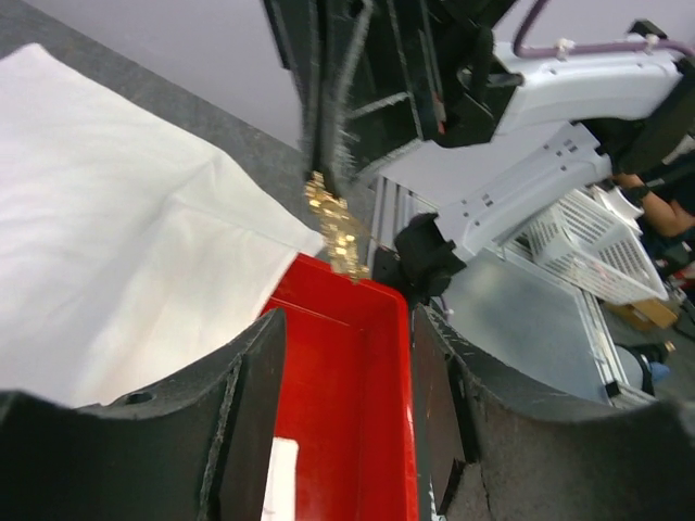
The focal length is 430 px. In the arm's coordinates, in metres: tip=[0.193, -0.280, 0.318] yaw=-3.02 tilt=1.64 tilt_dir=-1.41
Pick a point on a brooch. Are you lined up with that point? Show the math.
Brooch: pixel (335, 228)
Where the gripper would land if lowered vertically: (188, 514)
Error right in the picture ≈ -0.016 m (measured in the arm's xy plane; from this camera angle, the point appears right of the landing spot)
Error up in the picture ≈ 0.016 m
Picture right, in the arm's axes = (cos(yaw), sin(yaw)) = (cos(-3.02), sin(-3.02)) = (-0.993, -0.121)
Picture up, in the arm's axes = (-sin(yaw), cos(yaw)) = (0.121, -0.993)
Move = error right · picture right + error up · picture up = -0.016 · (-0.993, -0.121) + 0.016 · (0.121, -0.993) = (0.018, -0.014) m
New position = tip + move = (0.193, -0.280) + (0.018, -0.014) = (0.211, -0.294) m
Length of the move = √(0.018² + (-0.014)²) = 0.023 m
Lined up (within 0.02 m)? 0.023 ≥ 0.02, so no
